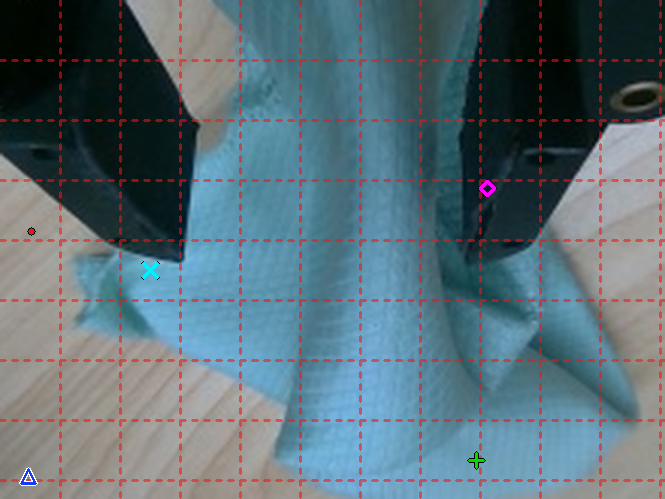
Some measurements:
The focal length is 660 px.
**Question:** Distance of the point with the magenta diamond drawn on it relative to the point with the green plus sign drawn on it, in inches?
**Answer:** Around 4.0 inches

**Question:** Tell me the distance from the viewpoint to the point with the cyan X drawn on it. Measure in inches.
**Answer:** Around 6.8 inches

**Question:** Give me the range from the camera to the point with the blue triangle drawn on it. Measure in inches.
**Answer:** Around 9.4 inches

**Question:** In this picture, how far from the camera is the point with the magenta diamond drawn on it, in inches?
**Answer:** Around 3.3 inches

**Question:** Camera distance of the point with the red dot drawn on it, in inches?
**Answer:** Around 7.2 inches

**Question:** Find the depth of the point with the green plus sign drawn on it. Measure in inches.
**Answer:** Around 6.4 inches

